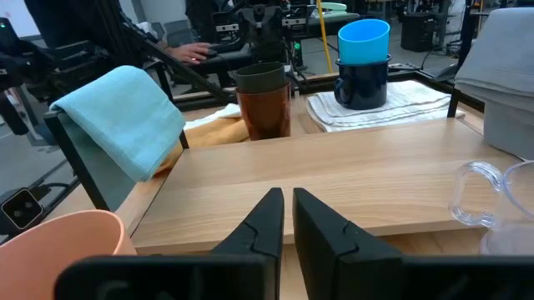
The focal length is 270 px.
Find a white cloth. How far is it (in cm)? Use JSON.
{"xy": [415, 103], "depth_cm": 51.1}
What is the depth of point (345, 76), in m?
0.512
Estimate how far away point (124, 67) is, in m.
0.274
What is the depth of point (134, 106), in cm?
25.3
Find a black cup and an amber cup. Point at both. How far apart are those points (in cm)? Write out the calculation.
Black cup: pixel (360, 91), depth ≈ 51.1 cm
Amber cup: pixel (264, 107), depth ≈ 40.4 cm
Gap in the image plane ≈ 19.0 cm
Depth gap = 51.1 - 40.4 = 10.7 cm
Distance = √(gap in the image plane² + depth gap²) = √(19.0² + 10.7²) = 21.8 cm
